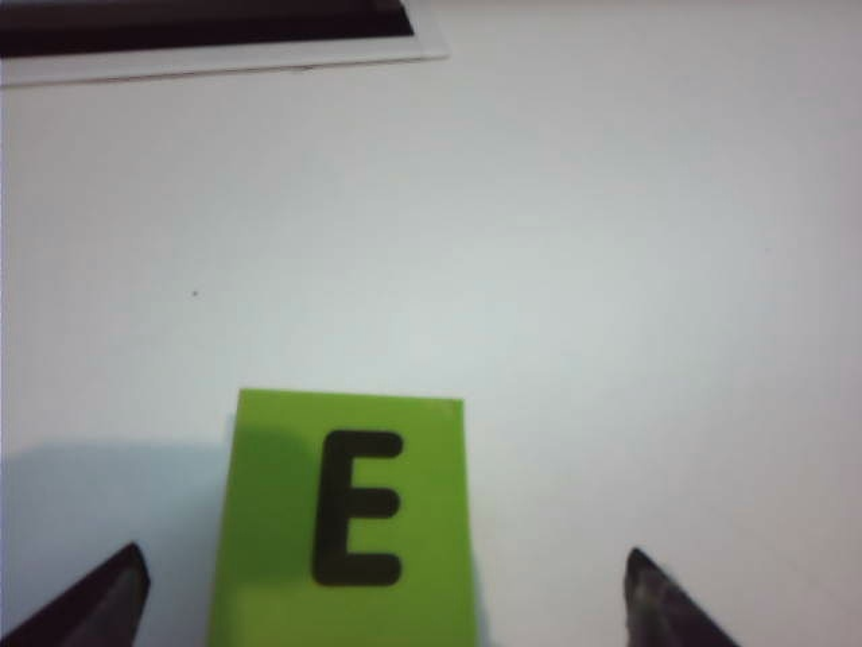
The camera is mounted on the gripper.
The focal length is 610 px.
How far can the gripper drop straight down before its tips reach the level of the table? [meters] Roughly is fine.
0.08
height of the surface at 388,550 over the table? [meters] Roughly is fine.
0.05
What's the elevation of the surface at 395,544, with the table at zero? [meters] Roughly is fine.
0.05
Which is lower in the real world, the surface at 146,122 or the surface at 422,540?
surface at 146,122
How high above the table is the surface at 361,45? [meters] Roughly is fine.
0.00
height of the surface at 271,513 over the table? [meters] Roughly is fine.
0.05
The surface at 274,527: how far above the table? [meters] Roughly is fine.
0.05
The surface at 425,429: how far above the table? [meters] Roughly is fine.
0.05
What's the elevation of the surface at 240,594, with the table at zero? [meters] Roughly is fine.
0.05
